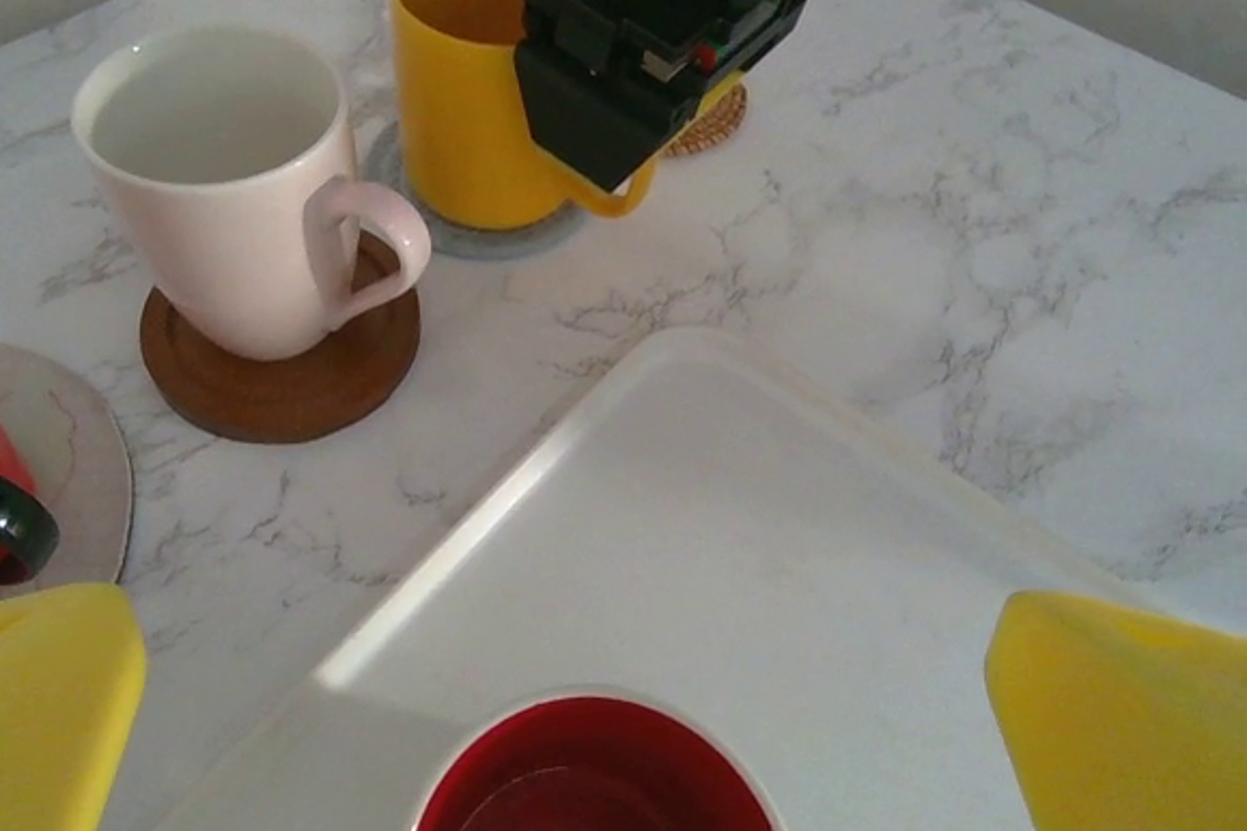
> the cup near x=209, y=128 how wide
About 7.6 cm
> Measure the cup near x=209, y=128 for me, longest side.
About 11.2 cm
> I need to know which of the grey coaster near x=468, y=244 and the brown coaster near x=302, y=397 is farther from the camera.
The grey coaster
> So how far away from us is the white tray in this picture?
About 30.1 cm
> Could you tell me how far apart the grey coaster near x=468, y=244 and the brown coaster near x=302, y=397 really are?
About 10.4 cm
